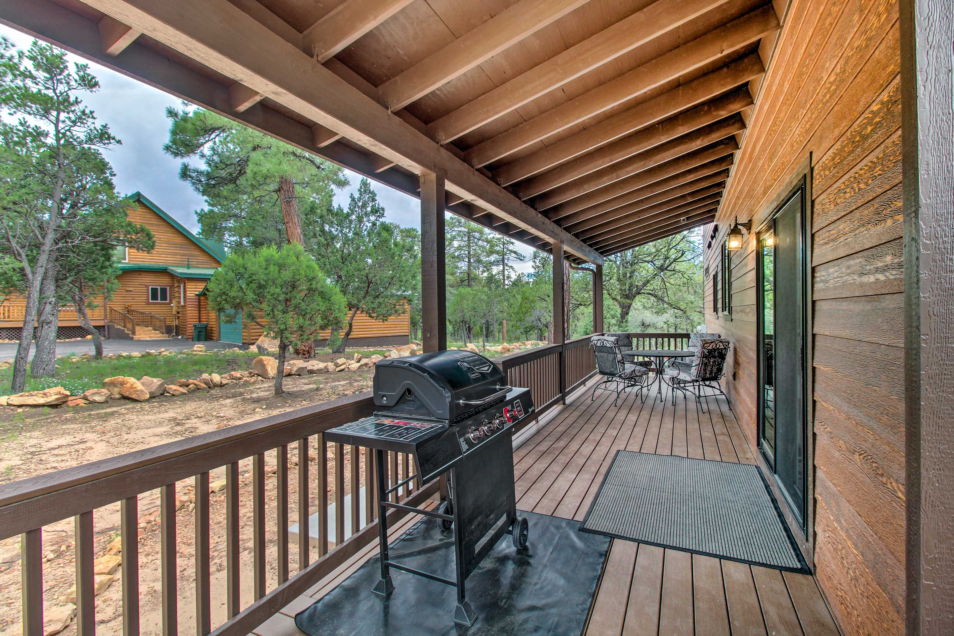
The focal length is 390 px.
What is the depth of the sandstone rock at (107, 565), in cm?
286.3
